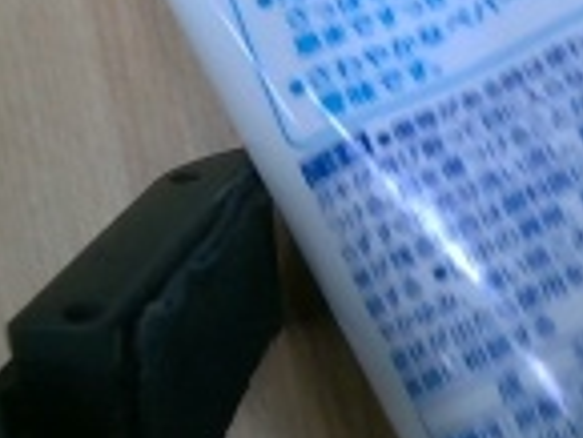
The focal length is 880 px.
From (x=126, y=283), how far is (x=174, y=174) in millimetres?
20

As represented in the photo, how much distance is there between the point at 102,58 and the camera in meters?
0.112

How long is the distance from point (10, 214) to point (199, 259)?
49 mm

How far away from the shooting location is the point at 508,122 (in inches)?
3.28

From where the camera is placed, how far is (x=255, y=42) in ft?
0.299

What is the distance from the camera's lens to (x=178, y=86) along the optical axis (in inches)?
4.35

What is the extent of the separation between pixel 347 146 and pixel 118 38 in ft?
0.123

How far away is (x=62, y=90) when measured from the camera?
0.371ft

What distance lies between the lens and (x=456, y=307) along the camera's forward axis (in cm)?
8.6

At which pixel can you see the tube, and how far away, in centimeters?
(544, 194), 8.3 centimeters

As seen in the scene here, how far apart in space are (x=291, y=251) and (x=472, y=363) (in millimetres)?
25

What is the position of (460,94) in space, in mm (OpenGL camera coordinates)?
(16, 12, -84)

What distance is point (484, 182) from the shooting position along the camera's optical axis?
0.084 m

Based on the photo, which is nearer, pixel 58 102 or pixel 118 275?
pixel 118 275

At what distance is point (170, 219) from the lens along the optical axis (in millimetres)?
78

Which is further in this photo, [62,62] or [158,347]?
[62,62]

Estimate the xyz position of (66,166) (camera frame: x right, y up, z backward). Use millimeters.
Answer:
(-26, 7, -114)
